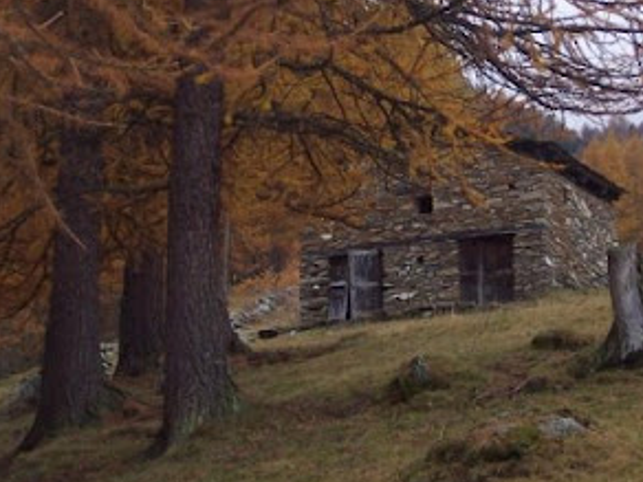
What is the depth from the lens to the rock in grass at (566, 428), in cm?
752.0
